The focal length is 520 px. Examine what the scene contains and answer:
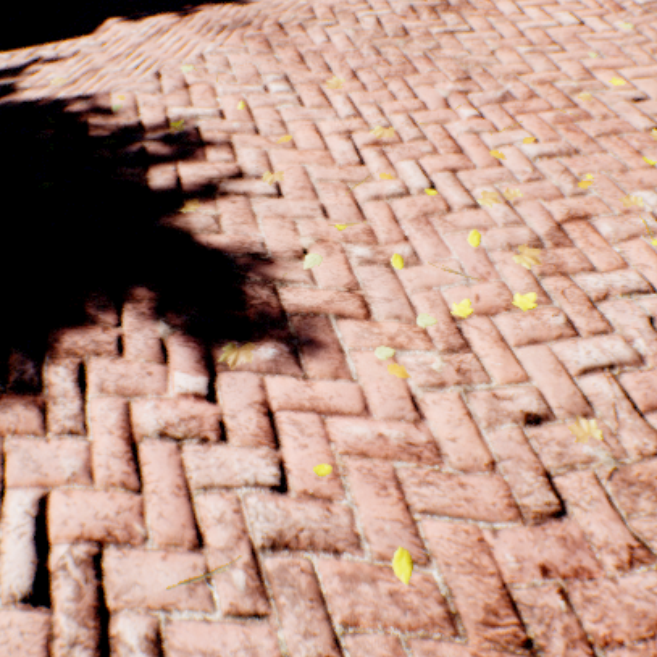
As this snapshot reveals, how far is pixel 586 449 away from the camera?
1897 millimetres

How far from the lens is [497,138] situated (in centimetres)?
308

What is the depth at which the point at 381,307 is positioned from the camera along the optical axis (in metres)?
2.37

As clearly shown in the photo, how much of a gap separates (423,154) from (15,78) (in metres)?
3.96

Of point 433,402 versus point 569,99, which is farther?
point 569,99

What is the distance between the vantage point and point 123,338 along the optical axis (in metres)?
2.38

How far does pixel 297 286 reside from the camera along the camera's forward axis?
2483 mm

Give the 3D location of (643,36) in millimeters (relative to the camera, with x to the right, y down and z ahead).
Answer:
(2411, -2242, 3713)

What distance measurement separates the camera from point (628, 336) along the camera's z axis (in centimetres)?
216

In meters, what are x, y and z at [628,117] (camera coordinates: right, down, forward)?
(1.88, -1.33, 3.09)

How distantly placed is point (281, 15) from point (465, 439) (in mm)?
4358

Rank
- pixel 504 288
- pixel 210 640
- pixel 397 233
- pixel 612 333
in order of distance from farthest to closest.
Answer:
1. pixel 397 233
2. pixel 504 288
3. pixel 612 333
4. pixel 210 640

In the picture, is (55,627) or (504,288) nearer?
(55,627)

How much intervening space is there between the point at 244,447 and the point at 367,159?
1902 mm

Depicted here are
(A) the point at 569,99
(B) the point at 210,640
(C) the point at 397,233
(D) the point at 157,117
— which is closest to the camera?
(B) the point at 210,640

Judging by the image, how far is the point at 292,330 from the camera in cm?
233

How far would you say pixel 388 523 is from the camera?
5.94 feet

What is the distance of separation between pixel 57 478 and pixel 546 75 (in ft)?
12.4

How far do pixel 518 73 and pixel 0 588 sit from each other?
4017 mm

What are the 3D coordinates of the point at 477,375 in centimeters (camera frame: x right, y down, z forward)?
(60, 18, 211)

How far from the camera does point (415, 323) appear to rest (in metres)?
2.30

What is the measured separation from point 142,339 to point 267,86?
2345 mm

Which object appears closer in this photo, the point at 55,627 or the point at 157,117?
the point at 55,627
